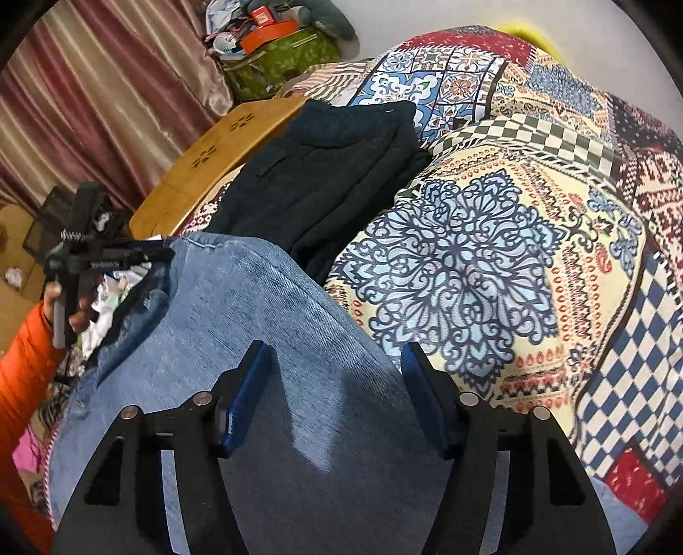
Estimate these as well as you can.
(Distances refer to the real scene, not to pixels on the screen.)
- What is the distance between pixel (371, 285) and pixel (500, 320), measured point to point?
- 0.069 m
- In terms of distance to the camera, which is greater: pixel (154, 157) or pixel (325, 107)?
- pixel (154, 157)
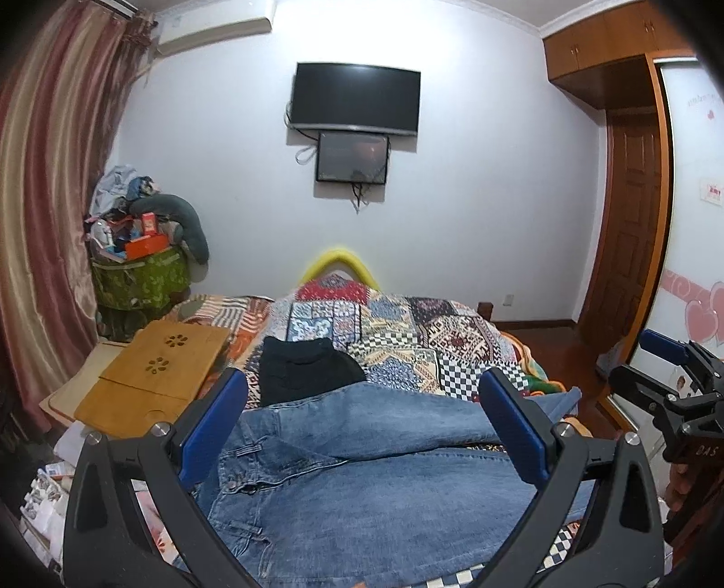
- What is the distance between pixel (341, 130) and pixel (544, 273), measured point to point?
- 1.814 m
- In terms of distance to the camera, which is greater: pixel (341, 130) or pixel (544, 273)?
- pixel (544, 273)
